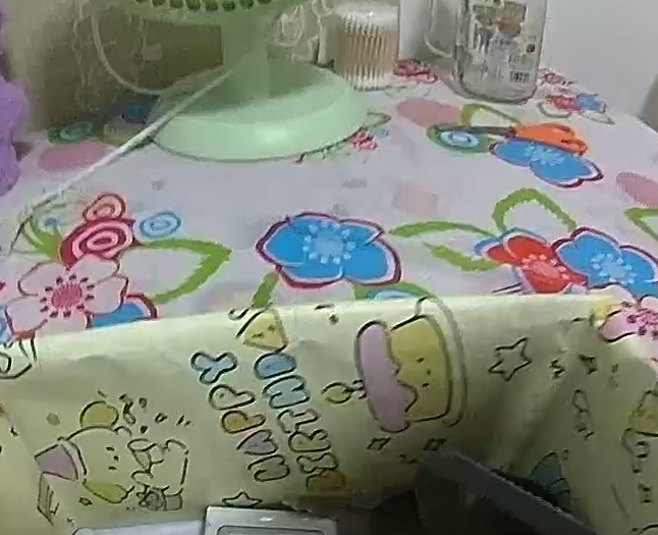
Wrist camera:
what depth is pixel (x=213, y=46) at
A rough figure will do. around 56 cm
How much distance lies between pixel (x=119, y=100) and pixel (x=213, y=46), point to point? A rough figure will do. around 10 cm
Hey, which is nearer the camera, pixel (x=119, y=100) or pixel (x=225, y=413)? pixel (x=225, y=413)
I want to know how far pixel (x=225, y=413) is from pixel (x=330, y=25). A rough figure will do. around 47 cm
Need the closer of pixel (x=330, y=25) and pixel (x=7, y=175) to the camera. pixel (x=7, y=175)
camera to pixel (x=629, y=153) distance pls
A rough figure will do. around 50 cm
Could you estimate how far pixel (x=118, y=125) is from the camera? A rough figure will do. around 51 cm
